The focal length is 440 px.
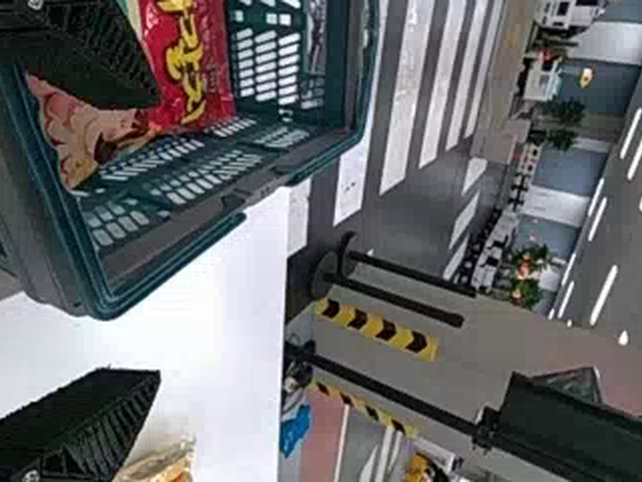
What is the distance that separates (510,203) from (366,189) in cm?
1155.5

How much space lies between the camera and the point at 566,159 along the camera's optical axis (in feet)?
42.147

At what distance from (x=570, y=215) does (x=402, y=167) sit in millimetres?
11892

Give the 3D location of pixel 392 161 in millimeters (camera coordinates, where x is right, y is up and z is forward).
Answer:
(544, 605, 3312)

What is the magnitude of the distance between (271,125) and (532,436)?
161.5 centimetres

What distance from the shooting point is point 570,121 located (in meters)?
12.155

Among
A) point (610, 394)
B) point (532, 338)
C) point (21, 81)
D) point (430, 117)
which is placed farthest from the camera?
point (430, 117)

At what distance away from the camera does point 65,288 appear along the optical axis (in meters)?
0.192

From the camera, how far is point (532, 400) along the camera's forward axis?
5.161ft

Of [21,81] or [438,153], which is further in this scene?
[438,153]

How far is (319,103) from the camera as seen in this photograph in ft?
1.390

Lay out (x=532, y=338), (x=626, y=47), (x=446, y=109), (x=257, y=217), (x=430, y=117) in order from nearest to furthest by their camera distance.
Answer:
(x=257, y=217), (x=532, y=338), (x=430, y=117), (x=446, y=109), (x=626, y=47)

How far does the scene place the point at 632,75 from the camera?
37.326 ft

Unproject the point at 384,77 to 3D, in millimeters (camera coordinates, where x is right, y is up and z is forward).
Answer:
(397, 1026, 2713)

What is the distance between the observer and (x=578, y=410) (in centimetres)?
151.0

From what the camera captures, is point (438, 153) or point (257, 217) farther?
point (438, 153)

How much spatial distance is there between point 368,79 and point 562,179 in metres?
14.748

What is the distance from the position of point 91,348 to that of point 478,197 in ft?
28.600

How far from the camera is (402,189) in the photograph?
12.393ft

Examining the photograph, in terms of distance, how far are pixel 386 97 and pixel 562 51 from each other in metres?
7.281

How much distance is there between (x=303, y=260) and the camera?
97.81 inches

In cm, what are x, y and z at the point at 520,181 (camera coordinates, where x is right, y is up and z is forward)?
(607.9, 180.4, 1312.9)

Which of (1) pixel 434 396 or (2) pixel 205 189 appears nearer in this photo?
(2) pixel 205 189
